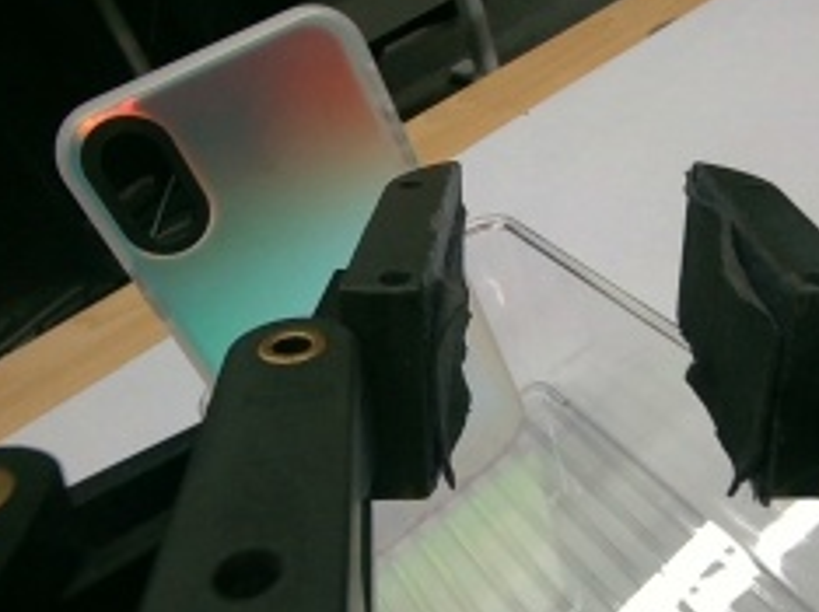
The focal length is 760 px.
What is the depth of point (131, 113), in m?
0.16
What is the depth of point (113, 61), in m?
1.45
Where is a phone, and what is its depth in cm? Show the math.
Pixel: (229, 162)
Opposite edges: (121, 259), (384, 81)
Size in the image = √((384 - 121)² + (259 - 81)²) = 318 px
Actual size ≈ 7.4 cm
Depth = focal length × actual size / size in the image = 760 × 7.4 / 318 = 17.7 cm
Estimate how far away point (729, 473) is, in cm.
22.5
